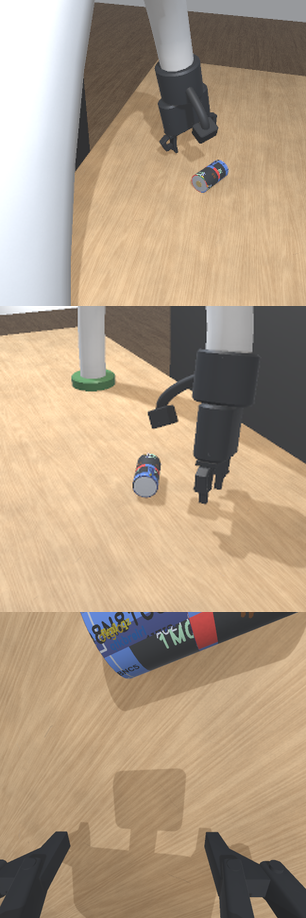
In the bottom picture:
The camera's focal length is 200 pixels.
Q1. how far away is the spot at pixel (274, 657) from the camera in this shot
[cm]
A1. Approximately 6.8cm.

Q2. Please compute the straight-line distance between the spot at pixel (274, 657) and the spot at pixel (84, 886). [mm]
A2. Approximately 189mm.

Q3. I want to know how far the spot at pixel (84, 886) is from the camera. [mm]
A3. Approximately 161mm.

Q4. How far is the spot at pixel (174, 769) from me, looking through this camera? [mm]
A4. Approximately 96mm.

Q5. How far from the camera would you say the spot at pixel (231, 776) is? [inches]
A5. Approximately 3.5in.

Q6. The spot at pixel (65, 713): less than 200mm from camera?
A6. Yes.

